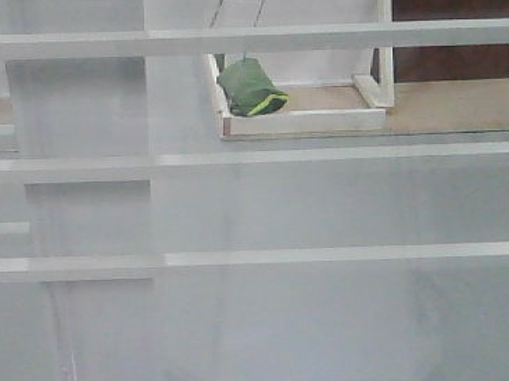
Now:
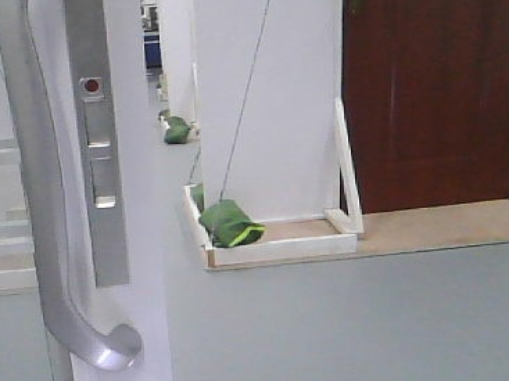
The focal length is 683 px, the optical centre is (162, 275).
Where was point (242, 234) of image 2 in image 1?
[262, 103]
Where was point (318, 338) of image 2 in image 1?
[332, 229]
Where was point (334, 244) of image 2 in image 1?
[361, 119]
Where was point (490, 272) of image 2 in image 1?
out of view
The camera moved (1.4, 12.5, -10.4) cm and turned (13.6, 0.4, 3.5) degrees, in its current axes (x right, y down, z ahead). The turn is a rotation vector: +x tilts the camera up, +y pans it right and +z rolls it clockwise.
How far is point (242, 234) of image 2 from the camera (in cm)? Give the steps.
Match in image 1: (262, 103)
Lens distortion: small
Corrected for the turn = (262, 103) rotated by (-13.6, -0.4, -3.5) degrees = (249, 263)
Parallax in y = 263 - 234 = 29 px
Pixels from centre = 263 - 275 = -12 px
Depth = (focal length * move down - pixels from centre * move ahead) / parallax = (683 * 12.5 - (-12) * (-10.4)) / 29 = (8537.5 - 124.8) / 29 = 8412.7 / 29 = 290.1 cm
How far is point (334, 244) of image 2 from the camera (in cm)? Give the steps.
Match in image 1: (361, 119)
Lens distortion: small
Corrected for the turn = (361, 119) rotated by (-13.6, -0.4, -3.5) degrees = (346, 273)
Parallax in y = 273 - 244 = 29 px
Pixels from centre = 273 - 275 = -2 px
Depth = (focal length * move down - pixels from centre * move ahead) / parallax = (683 * 12.5 - (-2) * (-10.4)) / 29 = (8537.5 - 20.8) / 29 = 8516.7 / 29 = 293.7 cm
